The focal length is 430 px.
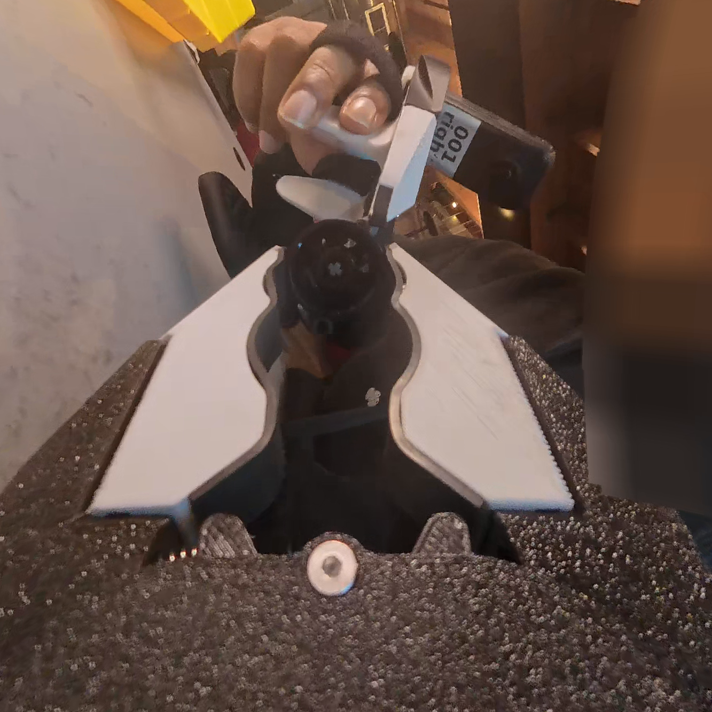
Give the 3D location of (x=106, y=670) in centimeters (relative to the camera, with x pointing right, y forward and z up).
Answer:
(-2.6, 4.8, -3.1)

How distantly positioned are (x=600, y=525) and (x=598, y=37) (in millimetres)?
4392

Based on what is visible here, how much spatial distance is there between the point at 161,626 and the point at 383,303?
0.10 metres

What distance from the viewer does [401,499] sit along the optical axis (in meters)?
0.08

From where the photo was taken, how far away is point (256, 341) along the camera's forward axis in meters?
0.10

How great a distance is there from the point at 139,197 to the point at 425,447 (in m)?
0.23

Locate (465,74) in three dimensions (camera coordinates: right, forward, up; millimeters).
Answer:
(1052, 3806, 2715)

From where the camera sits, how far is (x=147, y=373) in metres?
0.09

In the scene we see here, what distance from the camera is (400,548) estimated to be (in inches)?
10.30

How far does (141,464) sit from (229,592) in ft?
0.09

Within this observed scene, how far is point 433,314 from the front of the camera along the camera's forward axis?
103mm

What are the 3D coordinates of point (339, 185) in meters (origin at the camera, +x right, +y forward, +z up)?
(-0.008, 0.211, 0.089)

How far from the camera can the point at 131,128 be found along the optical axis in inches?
9.77

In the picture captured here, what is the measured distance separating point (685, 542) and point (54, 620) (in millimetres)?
81

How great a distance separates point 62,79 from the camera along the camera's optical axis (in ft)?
0.62

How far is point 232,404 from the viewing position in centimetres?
8.0

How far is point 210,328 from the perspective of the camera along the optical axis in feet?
0.32

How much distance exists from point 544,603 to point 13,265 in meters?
0.16
